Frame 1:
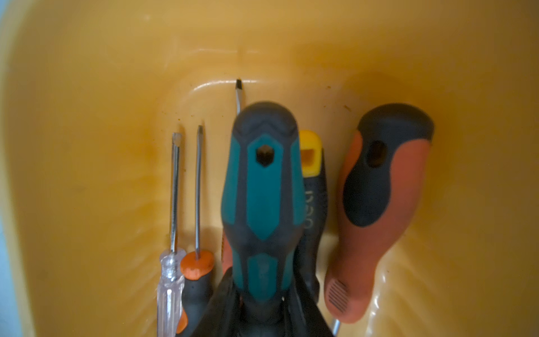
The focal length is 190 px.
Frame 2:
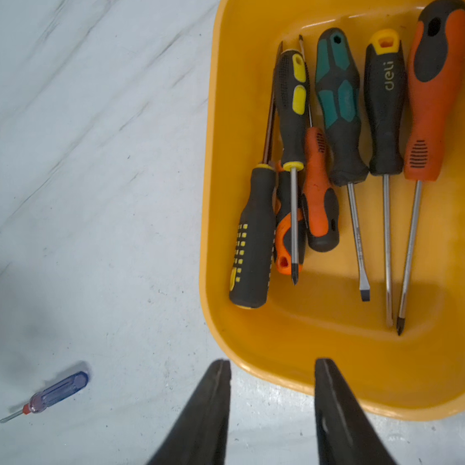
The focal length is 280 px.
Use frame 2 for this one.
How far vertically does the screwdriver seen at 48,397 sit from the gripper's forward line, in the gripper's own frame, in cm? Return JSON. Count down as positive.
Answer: {"down_cm": 21.6}
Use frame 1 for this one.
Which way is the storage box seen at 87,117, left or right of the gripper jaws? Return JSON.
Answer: {"result": "left"}
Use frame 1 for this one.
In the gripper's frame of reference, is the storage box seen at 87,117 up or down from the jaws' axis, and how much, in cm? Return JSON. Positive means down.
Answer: {"down_cm": -7.2}
